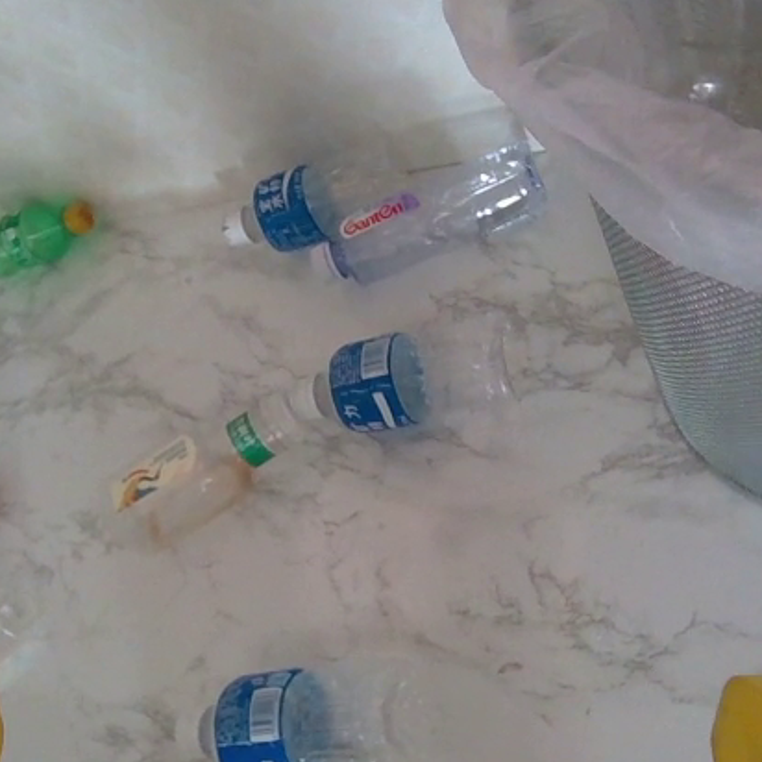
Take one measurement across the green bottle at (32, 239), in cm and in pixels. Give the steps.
Real size ≈ 6.0 cm
Opposite edges: (19, 210), (43, 264)
Size in the image = √((43 - 19)² + (264 - 210)²) = 59 px
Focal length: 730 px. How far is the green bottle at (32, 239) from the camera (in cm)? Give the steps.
Depth = focal length × real size / size in the image = 730 × 6.0 / 59 = 74.2 cm
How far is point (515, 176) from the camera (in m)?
0.53
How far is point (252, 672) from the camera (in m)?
0.50
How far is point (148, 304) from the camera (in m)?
0.71
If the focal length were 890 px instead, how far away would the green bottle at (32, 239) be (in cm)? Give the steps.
Depth = focal length × real size / size in the image = 890 × 6.0 / 59 = 90.5 cm
